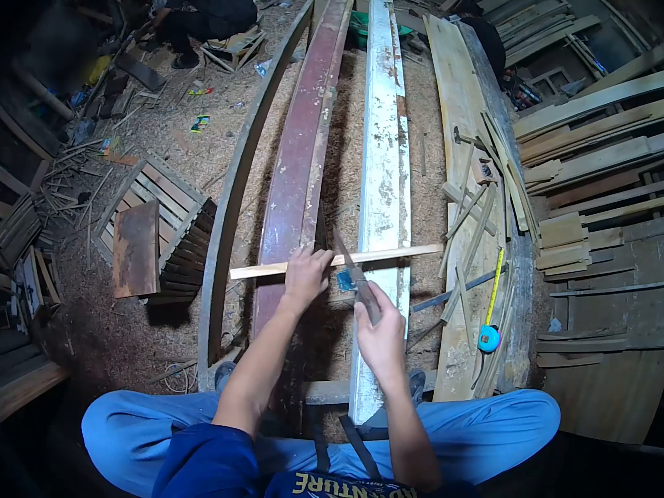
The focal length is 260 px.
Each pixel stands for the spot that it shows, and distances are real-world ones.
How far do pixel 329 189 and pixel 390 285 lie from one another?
23.89 inches

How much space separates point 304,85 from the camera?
2.253ft

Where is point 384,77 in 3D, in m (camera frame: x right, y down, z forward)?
(0.174, -0.622, 0.757)

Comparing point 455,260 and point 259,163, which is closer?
point 455,260

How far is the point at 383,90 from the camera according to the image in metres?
0.745

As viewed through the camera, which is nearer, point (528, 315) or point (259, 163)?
point (528, 315)

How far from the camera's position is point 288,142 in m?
0.635

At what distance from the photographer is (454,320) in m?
0.662

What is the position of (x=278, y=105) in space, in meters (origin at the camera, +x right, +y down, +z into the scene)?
(-0.320, -0.819, 1.280)

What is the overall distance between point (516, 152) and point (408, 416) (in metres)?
1.105

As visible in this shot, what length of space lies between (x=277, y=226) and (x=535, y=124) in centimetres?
213.3

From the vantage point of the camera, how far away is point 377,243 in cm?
63.6

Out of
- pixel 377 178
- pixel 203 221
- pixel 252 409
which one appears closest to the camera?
pixel 252 409

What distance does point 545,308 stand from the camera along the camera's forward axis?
1420 mm

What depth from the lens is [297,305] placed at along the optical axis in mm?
475

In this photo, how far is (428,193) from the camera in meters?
1.161

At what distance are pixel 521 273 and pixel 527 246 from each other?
4.40 inches

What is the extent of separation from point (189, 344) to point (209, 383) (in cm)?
62.1

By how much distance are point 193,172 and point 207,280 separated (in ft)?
2.808

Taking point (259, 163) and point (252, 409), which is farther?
point (259, 163)

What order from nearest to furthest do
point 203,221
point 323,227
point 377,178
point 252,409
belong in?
point 252,409, point 377,178, point 203,221, point 323,227

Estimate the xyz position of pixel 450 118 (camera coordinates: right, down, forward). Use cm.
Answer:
(43.5, -49.7, 79.8)

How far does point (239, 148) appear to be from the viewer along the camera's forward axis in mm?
654
